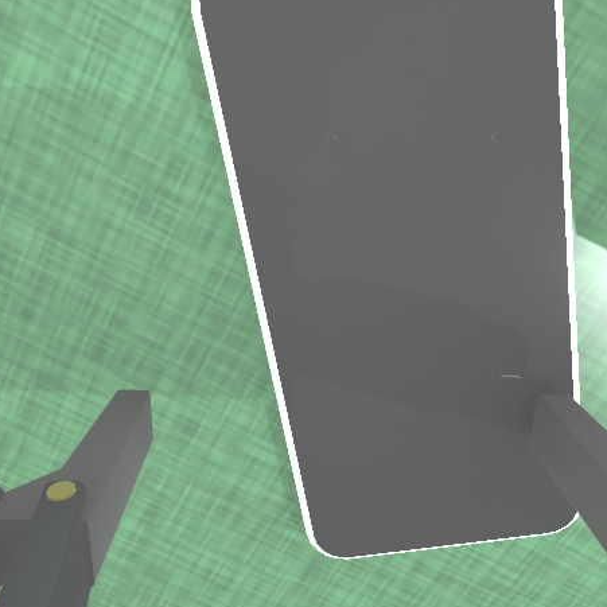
Q1. What lateral and vertical jog brings the TCP onto the line toward the phone?
(A) 13 millimetres to the right / 42 millimetres up
(B) 13 millimetres to the right / 42 millimetres down
A1. A

Q2. What lateral and vertical jog brings the TCP onto the line toward the surface at (174, 303)?
(A) 41 millimetres to the right / 23 millimetres down
(B) 41 millimetres to the right / 23 millimetres up
(C) 41 millimetres to the left / 23 millimetres down
(D) 41 millimetres to the left / 23 millimetres up
A2. D

Q3. What lateral and vertical jog brings the TCP onto the line toward the surface at (269, 28)?
(A) 17 millimetres to the left / 85 millimetres up
(B) 17 millimetres to the left / 85 millimetres down
A3. A

Q4. What lateral and vertical jog brings the TCP onto the line toward the surface at (3, 455)?
(A) 91 millimetres to the right / 22 millimetres up
(B) 91 millimetres to the left / 22 millimetres up
(C) 91 millimetres to the right / 22 millimetres down
(D) 91 millimetres to the left / 22 millimetres down
A4. D

Q5. what's the forward distance to the surface at (174, 303) from the fingertips along the gripper's axis
(A) 15 millimetres
(B) 63 millimetres
(C) 31 millimetres
A5. A

Q6. Need depth of the phone from the camera.
(A) 77 millimetres
(B) 46 millimetres
(C) 130 millimetres
(D) 27 millimetres
A6. C

Q7. Along the gripper's pointing direction, would the surface at (3, 455) lie beyond a 30 millimetres advance?
(A) Yes
(B) No
A7. B

